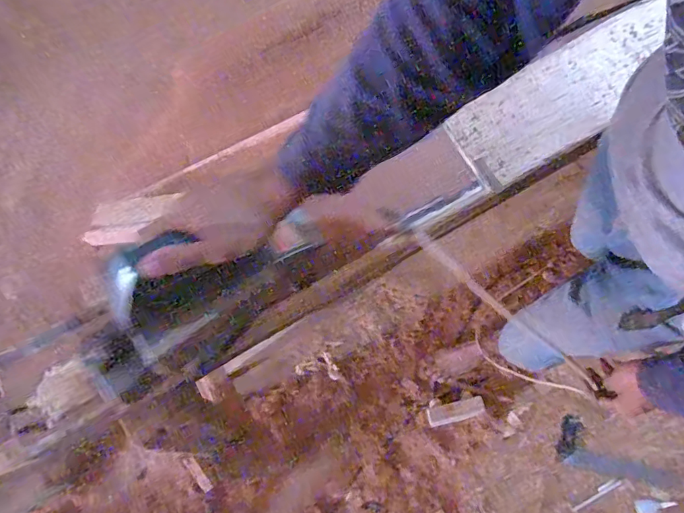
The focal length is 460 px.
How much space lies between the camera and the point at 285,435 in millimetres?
1296

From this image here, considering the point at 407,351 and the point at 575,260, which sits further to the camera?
the point at 407,351

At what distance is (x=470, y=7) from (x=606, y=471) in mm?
1341

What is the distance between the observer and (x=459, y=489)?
1267 mm

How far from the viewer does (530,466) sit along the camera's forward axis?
1254 millimetres

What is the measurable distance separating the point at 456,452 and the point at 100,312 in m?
1.049

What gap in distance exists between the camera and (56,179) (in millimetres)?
591

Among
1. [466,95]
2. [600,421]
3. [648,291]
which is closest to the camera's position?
[466,95]

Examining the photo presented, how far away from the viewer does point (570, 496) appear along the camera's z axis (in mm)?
1221

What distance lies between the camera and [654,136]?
42.7cm

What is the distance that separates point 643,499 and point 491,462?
0.411m

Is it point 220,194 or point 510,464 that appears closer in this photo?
point 220,194

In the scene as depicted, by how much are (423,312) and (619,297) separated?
78.3cm

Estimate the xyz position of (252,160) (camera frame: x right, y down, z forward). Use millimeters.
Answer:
(-75, -83, 404)

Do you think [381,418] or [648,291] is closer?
[648,291]

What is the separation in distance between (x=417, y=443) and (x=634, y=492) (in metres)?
0.598

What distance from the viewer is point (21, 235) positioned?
0.599 m

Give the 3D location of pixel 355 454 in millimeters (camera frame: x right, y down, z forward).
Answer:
(40, 560, 1295)

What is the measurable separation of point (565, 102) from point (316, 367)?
961 mm

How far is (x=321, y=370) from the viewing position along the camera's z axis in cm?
132.4

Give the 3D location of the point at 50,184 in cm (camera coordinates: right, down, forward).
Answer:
(-34.8, -8.7, 59.2)

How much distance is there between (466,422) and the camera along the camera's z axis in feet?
4.212

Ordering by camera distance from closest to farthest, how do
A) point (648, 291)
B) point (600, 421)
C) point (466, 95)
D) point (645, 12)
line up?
point (466, 95) → point (648, 291) → point (645, 12) → point (600, 421)
